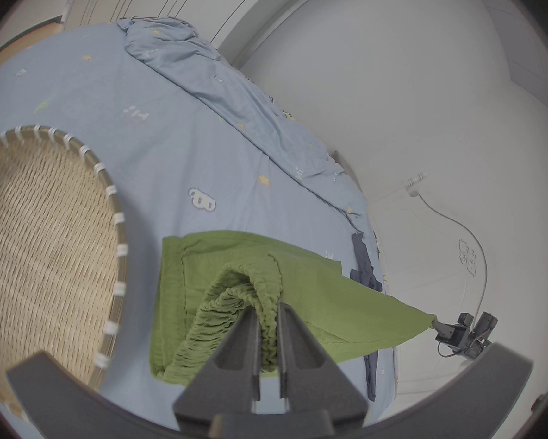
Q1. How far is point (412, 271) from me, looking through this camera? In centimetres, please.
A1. 80.6 centimetres

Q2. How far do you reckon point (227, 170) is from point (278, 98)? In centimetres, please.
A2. 128.1 centimetres

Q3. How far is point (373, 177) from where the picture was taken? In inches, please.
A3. 55.6 inches

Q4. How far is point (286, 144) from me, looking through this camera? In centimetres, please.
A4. 51.9 centimetres

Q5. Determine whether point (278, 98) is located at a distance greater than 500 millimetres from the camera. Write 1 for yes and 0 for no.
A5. 1

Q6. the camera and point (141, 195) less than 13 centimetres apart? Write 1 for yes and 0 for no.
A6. 0

